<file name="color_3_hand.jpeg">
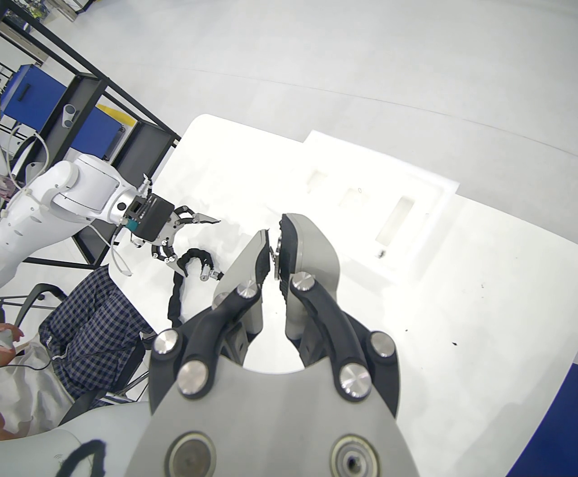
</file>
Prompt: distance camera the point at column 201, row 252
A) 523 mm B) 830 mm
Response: A

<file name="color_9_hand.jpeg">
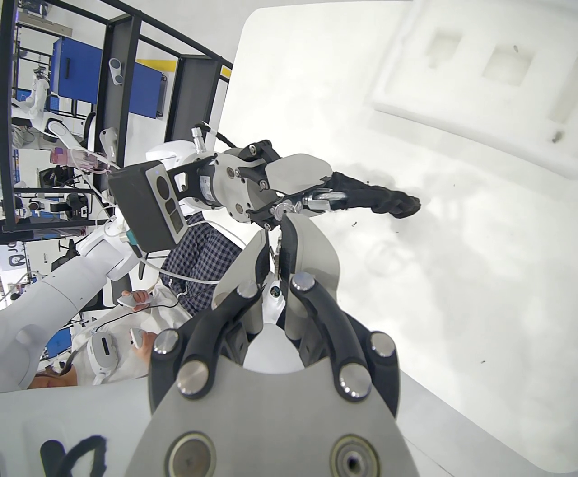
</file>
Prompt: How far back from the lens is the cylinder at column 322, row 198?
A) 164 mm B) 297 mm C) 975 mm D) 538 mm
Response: A

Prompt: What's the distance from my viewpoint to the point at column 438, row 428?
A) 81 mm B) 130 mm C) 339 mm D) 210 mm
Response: C

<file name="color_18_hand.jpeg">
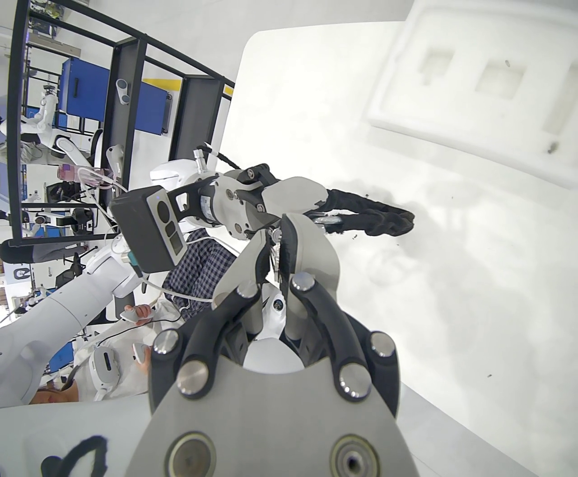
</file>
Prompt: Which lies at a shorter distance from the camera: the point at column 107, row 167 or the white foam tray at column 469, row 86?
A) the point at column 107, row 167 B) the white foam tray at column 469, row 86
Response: B

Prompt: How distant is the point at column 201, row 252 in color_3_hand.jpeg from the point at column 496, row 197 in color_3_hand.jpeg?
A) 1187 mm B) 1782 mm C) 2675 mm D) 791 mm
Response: A

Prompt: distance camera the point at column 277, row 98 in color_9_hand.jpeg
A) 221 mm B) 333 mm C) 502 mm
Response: C

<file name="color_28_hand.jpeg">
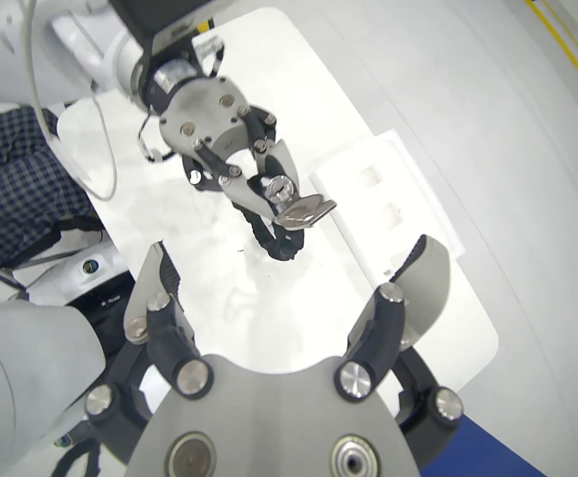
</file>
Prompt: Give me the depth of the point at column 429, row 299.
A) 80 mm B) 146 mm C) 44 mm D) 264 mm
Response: A

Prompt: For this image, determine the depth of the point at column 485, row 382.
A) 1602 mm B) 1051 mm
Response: B

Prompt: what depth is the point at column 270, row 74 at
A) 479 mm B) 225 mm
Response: A

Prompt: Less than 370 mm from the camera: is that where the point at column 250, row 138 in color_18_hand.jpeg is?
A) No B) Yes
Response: A

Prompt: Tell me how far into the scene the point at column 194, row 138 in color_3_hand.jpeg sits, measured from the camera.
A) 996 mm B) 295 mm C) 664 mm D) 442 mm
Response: C

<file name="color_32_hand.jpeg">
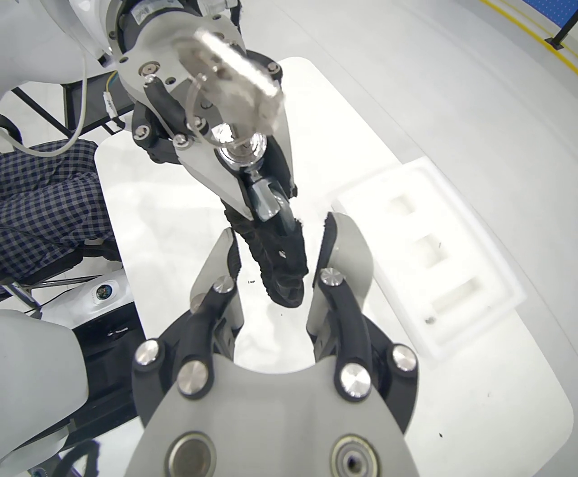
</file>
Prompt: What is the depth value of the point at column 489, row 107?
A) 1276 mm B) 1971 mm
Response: A

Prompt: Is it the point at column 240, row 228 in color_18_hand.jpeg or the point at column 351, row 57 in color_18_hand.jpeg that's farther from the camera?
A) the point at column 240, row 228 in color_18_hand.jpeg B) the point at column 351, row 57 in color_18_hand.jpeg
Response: B

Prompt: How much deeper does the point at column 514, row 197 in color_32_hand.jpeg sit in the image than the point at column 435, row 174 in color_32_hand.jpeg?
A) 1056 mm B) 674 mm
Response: B

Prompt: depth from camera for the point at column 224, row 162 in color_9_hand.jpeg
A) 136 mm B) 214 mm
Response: B

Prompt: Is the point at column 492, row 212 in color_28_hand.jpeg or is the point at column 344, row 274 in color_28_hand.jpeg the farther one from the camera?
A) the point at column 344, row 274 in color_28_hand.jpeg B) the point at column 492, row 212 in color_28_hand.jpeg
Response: B

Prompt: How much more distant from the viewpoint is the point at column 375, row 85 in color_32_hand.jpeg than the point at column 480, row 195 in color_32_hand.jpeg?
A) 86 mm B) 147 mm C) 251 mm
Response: C

